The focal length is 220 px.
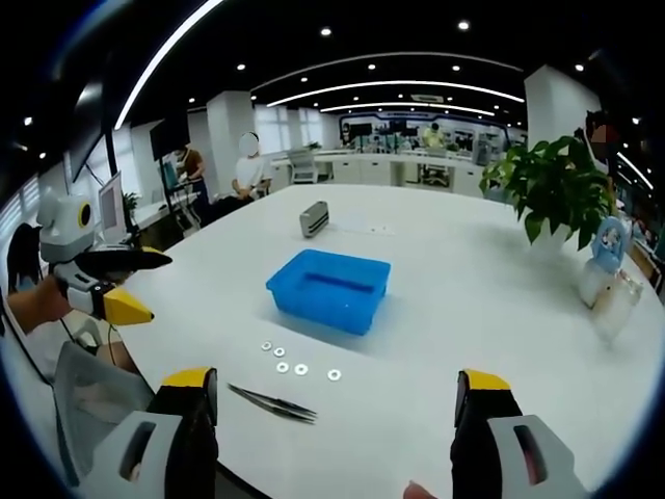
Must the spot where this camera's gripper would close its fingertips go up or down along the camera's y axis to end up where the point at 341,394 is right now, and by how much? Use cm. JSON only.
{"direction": "down", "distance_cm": 8.7}

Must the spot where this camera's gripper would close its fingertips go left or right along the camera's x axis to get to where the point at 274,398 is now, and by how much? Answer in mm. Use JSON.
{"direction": "left", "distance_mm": 75}

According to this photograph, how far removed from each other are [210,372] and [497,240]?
669mm

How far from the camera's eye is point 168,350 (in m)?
0.271

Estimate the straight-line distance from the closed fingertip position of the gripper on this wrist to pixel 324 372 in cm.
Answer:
14.3

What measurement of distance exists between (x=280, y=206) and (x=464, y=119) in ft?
18.419

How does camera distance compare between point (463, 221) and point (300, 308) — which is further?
point (463, 221)

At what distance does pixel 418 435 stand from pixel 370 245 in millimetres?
413

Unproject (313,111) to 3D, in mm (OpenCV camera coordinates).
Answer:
(-605, -4259, 5014)

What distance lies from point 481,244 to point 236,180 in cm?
230.6

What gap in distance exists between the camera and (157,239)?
1.859 metres

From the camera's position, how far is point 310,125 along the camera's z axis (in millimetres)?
5097

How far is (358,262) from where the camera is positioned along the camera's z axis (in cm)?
36.8

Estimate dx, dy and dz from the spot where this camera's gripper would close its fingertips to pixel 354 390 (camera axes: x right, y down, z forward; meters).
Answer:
(0.019, 0.083, 0.098)

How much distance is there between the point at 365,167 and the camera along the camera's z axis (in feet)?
8.049

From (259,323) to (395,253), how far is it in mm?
318

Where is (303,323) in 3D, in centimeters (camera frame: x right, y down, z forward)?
(-4.7, 8.9, 32.2)

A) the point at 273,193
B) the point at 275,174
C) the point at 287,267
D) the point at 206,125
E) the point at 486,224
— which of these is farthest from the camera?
the point at 206,125

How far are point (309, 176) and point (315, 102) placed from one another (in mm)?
3847

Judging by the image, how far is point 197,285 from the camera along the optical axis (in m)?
0.431

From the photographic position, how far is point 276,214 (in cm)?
78.0

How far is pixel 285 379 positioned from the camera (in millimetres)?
240

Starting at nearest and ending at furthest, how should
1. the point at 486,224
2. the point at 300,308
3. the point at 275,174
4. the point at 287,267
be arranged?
the point at 300,308 → the point at 287,267 → the point at 486,224 → the point at 275,174

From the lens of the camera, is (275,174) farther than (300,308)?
Yes

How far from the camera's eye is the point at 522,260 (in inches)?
15.80

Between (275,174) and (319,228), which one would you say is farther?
(275,174)

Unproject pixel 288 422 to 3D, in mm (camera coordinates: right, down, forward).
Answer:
(-51, 173, 192)
